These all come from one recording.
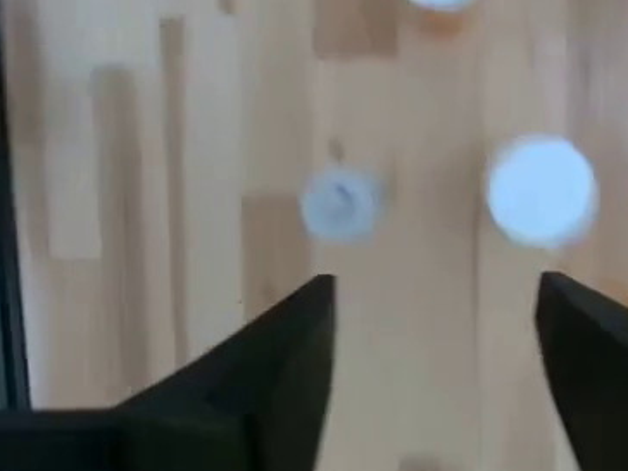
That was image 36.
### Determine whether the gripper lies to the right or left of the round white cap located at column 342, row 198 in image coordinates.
Right

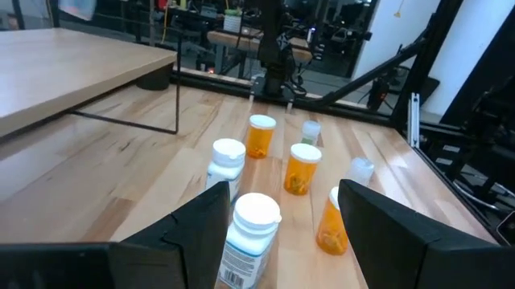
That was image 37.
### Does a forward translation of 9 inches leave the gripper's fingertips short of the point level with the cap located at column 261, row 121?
Yep

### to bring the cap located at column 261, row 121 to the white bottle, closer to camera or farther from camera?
Closer

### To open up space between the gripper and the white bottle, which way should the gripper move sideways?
Right

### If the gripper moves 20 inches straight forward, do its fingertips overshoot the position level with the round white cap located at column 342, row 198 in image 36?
Yep

